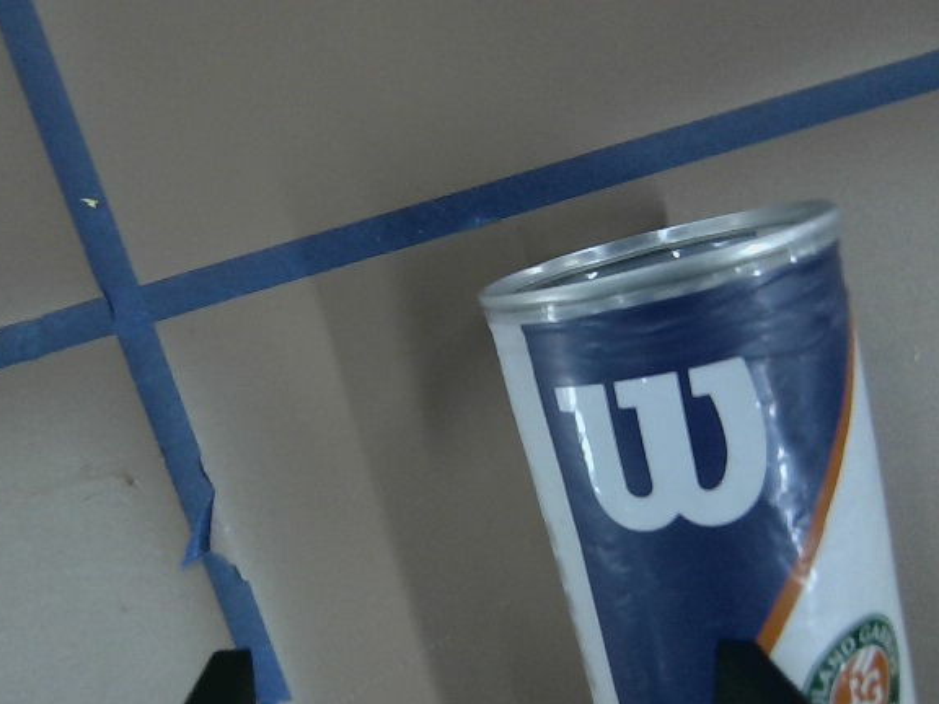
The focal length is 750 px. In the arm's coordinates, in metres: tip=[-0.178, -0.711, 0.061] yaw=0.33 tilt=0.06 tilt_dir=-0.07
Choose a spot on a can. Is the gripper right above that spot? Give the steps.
Can: pixel (713, 520)
Spot straight below the gripper: (453, 571)
Offset right in the image: about 0.044 m
Offset up in the image: about 0.035 m
Image right, in the arm's axes = (cos(yaw), sin(yaw)) = (cos(0.33), sin(0.33)) = (0.946, 0.324)
Image up, in the arm's axes = (-sin(yaw), cos(yaw)) = (-0.324, 0.946)
Move = offset right * image right + offset up * image up = 0.044 * (0.946, 0.324) + 0.035 * (-0.324, 0.946) = (0.030, 0.047) m
Target = tip + move = (-0.178, -0.711) + (0.030, 0.047) = (-0.148, -0.664) m
Length of the move = sqrt(0.030^2 + 0.047^2) = 0.056 m
Lined up (within 0.02 m)? 0.056 >= 0.02, so no
